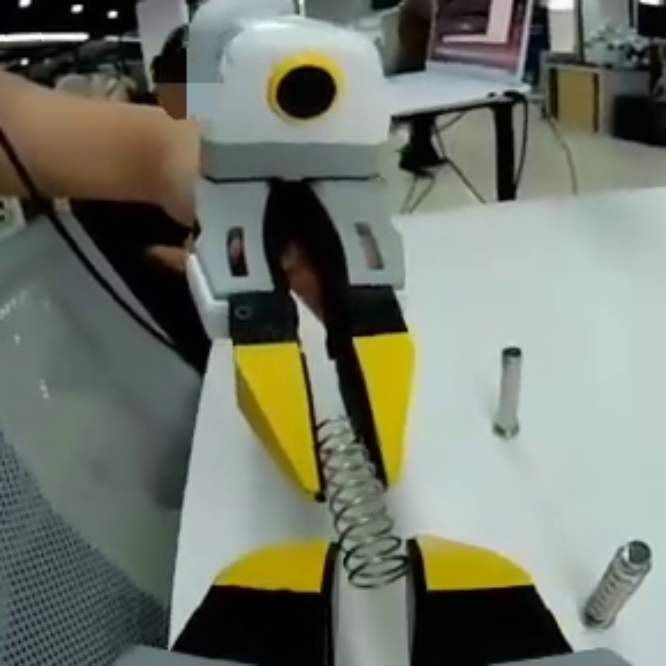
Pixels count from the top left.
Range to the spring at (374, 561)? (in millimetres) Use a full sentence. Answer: The spring at (374, 561) sits 118 mm from the camera.
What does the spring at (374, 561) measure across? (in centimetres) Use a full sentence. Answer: From the image, the width of the spring at (374, 561) is estimated at 1.6 cm.
